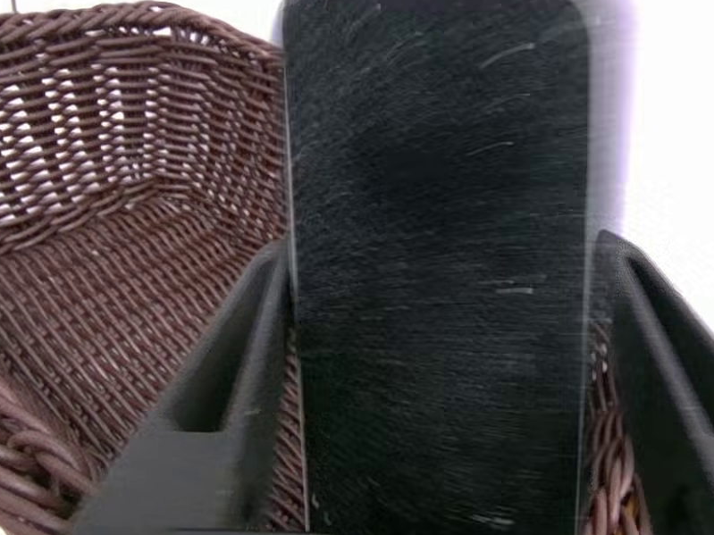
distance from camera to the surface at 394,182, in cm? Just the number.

8.9

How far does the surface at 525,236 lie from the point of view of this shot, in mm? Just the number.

89

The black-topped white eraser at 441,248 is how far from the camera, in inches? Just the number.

3.5

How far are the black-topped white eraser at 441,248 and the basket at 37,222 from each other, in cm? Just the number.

25.2

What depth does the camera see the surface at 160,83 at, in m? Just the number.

0.301

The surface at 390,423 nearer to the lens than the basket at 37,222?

Yes.

